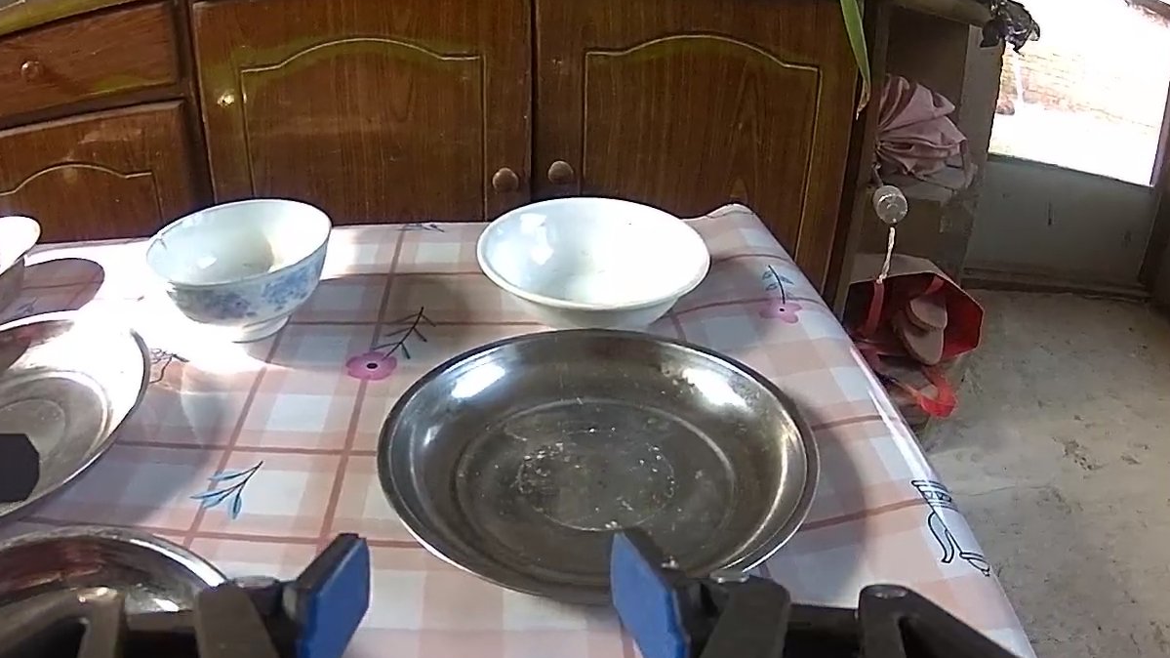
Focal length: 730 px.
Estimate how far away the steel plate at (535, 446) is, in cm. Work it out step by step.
Real span ~ 21.0 cm
Edges: (378, 466), (817, 466)
Span in pixels = 817 - 378 = 439 px
Depth = focal length * real span / span in pixels = 730 * 21.0 / 439 = 34.9 cm
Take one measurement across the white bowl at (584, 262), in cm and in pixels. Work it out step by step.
Real span ~ 15.0 cm
Edges: (478, 259), (709, 266)
Span in pixels = sqrt((709 - 478)**2 + (266 - 259)**2) = 231 px
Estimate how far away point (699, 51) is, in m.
0.70
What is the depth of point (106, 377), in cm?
42.9
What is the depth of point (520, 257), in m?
0.51
